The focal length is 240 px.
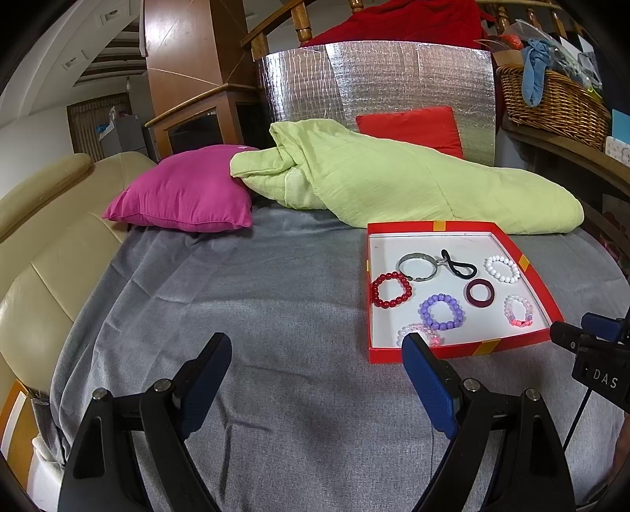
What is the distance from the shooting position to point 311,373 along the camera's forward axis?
247 mm

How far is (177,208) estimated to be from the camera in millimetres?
479

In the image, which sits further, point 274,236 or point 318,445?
point 274,236

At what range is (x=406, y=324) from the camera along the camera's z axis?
10.84 inches

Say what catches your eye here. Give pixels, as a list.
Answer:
- shallow red tray (529,275)
- cream sofa (35,252)

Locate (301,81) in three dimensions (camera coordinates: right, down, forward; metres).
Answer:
(-0.055, -0.786, 0.781)

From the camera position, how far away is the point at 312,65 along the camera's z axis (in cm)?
72.9

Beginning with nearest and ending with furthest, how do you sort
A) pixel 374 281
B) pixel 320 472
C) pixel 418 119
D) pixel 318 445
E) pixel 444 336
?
pixel 320 472
pixel 318 445
pixel 444 336
pixel 374 281
pixel 418 119

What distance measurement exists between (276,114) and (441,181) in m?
0.81

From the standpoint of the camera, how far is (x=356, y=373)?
239mm

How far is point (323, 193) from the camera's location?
44.3 cm

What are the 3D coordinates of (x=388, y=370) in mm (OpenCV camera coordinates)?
(78, 106, 234)

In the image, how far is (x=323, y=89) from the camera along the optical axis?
793 millimetres

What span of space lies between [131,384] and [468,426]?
393mm

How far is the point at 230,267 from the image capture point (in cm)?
45.0

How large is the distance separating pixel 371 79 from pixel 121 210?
3.212 feet

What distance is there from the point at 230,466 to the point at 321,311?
0.22m
